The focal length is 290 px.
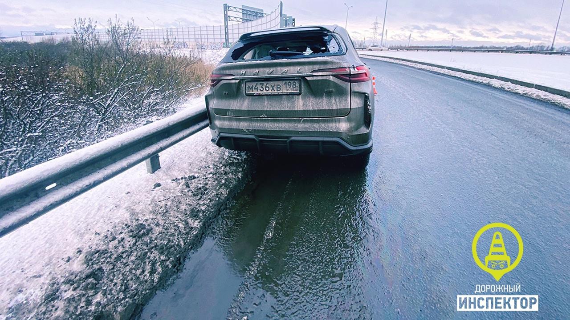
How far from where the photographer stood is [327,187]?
3.44 metres

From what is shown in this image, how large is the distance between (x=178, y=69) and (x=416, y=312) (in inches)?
444

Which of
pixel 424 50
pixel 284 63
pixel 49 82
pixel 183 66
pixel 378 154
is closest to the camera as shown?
pixel 284 63

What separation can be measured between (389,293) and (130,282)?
5.65 feet

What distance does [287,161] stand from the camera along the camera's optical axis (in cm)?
424

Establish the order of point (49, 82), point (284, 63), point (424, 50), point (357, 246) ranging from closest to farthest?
point (357, 246)
point (284, 63)
point (49, 82)
point (424, 50)

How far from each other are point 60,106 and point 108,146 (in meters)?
5.55

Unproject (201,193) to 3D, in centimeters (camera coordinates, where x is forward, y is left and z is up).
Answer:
(318, 90, -36)

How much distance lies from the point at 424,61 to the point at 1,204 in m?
26.3

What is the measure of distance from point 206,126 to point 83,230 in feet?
7.14

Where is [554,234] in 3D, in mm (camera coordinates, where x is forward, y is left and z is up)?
(2525, -2314, -637)

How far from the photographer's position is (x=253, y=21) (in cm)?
4431

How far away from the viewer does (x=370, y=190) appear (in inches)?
131

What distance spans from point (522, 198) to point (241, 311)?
10.2ft

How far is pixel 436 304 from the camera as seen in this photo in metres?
1.85

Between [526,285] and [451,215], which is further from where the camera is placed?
[451,215]

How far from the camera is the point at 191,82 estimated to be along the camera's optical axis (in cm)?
1211

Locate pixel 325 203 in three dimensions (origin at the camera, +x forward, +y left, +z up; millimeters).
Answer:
(3070, -426, -454)

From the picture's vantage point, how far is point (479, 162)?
13.3ft

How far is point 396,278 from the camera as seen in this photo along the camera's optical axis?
6.73 feet

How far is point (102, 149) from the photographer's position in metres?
2.48

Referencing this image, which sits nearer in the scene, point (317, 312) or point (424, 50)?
point (317, 312)

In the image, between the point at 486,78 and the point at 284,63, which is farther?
the point at 486,78
